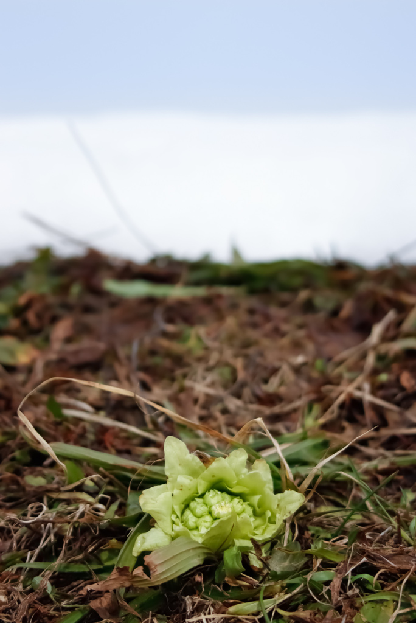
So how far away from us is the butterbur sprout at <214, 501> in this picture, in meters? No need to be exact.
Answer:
0.34 m
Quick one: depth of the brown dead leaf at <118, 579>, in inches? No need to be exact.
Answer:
13 in
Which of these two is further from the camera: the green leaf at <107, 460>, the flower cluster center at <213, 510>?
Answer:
the green leaf
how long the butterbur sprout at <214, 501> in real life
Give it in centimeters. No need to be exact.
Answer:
7 cm
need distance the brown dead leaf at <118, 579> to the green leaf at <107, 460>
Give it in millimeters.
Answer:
68 mm
